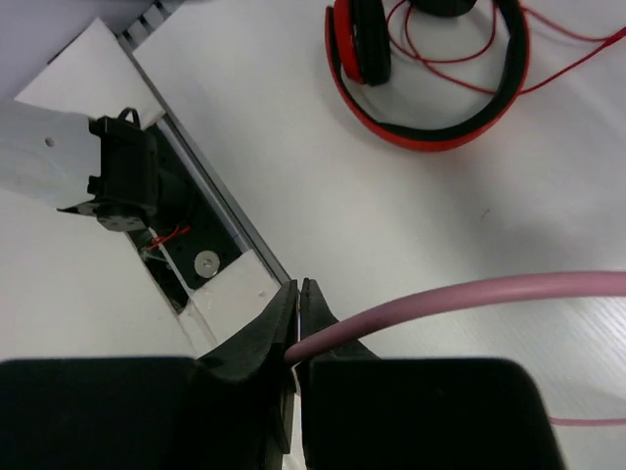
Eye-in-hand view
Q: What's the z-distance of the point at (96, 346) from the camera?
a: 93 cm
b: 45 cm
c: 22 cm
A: b
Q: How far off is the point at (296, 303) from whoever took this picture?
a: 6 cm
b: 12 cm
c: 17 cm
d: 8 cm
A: b
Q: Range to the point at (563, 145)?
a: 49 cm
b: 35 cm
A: b
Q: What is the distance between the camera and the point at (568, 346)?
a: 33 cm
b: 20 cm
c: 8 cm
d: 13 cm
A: a
